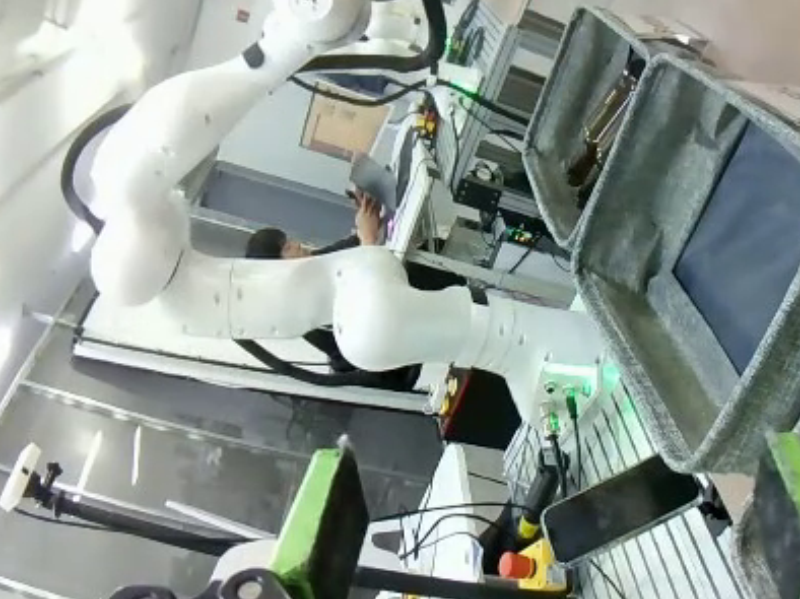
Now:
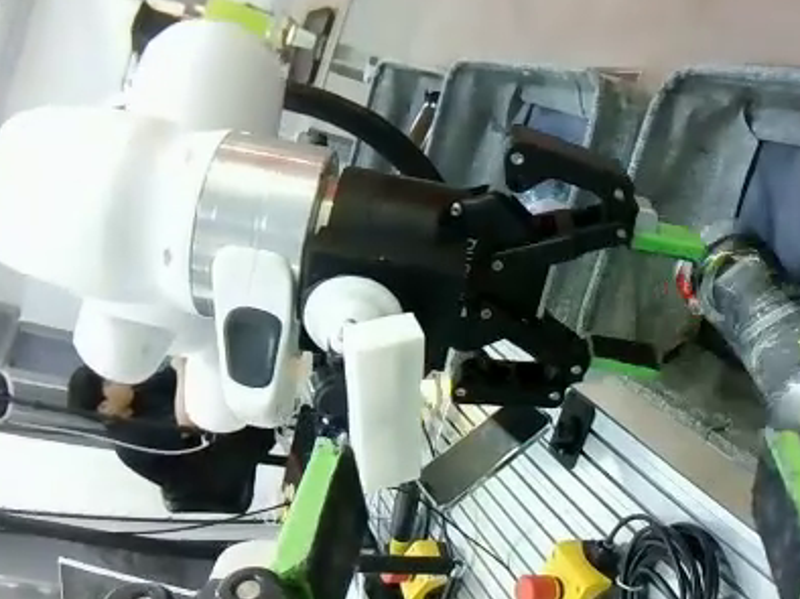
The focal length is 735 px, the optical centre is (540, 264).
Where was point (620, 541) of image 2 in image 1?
out of view
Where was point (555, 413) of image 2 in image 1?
[713, 465]
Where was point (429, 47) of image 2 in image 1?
out of view
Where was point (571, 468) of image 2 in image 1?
[716, 533]
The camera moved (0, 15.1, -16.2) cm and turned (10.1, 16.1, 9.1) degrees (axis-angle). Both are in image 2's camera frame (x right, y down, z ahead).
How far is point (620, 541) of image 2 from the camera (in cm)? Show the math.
Same point in image 1: out of view, so can't triangulate
Depth by eye: about 77.6 cm
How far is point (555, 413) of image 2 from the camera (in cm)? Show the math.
Same point in image 1: (713, 465)
Lens distortion: too large to triangulate
Depth by eye: about 91.1 cm
